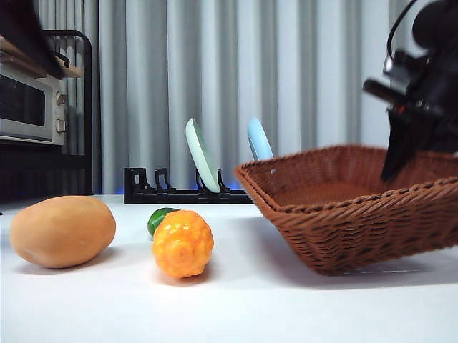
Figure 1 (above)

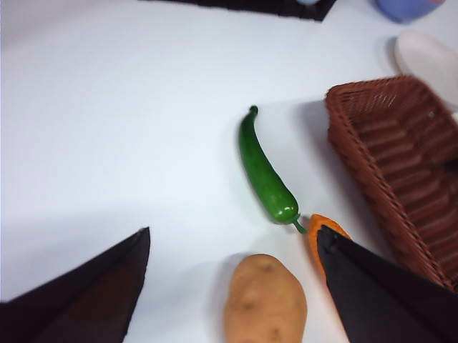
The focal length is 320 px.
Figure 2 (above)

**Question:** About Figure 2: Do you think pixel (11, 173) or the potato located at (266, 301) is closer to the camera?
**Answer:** the potato located at (266, 301)

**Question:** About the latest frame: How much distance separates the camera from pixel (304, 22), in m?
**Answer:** around 0.583 meters

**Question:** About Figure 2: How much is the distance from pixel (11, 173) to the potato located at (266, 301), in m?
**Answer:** around 0.245 meters

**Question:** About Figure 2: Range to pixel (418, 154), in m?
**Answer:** around 0.442 meters

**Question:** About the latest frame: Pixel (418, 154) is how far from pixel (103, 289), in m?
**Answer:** around 0.456 meters

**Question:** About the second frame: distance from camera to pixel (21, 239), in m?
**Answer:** around 0.268 meters

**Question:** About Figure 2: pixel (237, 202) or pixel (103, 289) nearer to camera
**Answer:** pixel (103, 289)

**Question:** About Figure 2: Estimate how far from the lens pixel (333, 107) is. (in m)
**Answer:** around 0.382 meters

